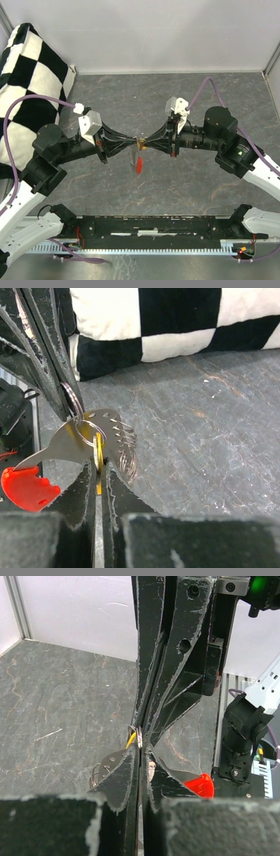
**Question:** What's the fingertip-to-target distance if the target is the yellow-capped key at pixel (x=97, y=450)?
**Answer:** 0.6 inches

